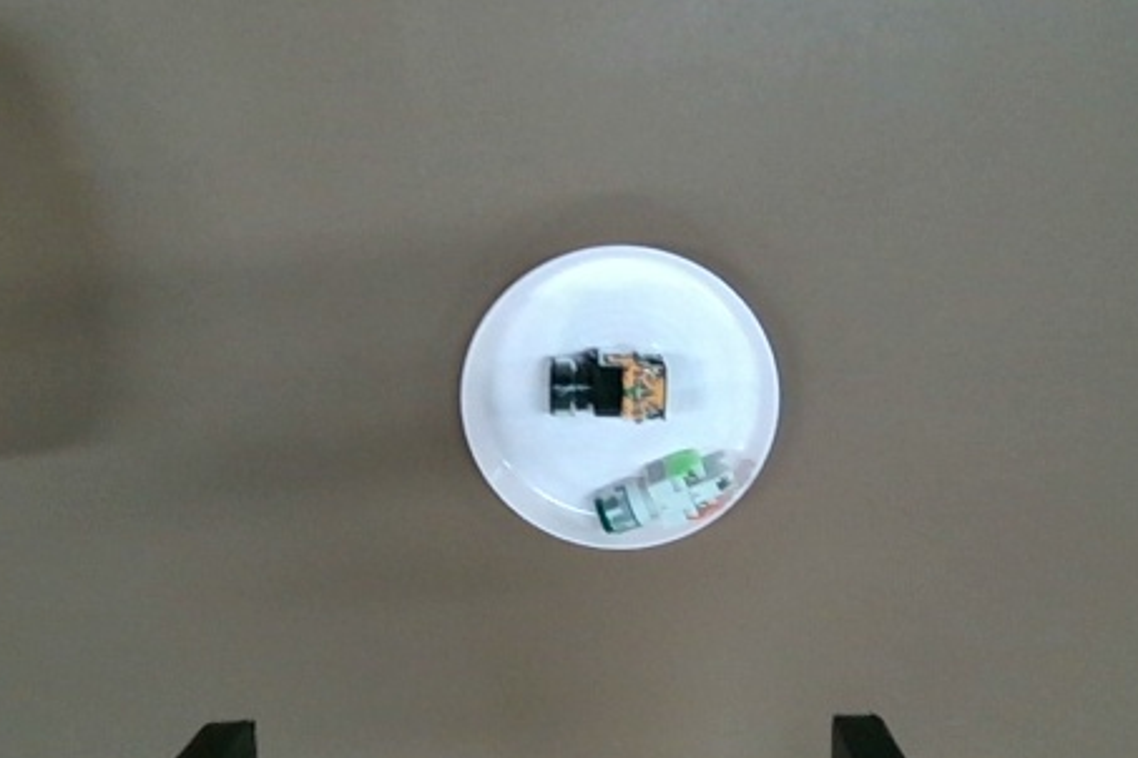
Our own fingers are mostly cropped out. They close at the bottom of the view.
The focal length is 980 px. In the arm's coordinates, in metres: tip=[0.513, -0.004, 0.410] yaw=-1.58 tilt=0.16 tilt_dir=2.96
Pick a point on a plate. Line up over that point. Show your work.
Plate: at (611, 297)
Going straight down, the gripper lands at: (601, 296)
Error right in the image ≈ 0.006 m
Error up in the image ≈ -0.001 m
Image right, in the arm's axes = (cos(yaw), sin(yaw)) = (cos(-1.58), sin(-1.58)) = (-0.009, -1.000)
Image up, in the arm's axes = (-sin(yaw), cos(yaw)) = (1.000, -0.009)
Move = error right · image right + error up · image up = 0.006 · (-0.009, -1.000) + (-0.001) · (1.000, -0.009) = (-0.001, -0.006) m
Goal = tip + move = (0.513, -0.004) + (-0.001, -0.006) = (0.512, -0.010) m
Distance to move = √((-0.001)² + (-0.006)²) = 0.006 m
Lined up before the move (within 0.02 m)? 0.006 < 0.02, so yes
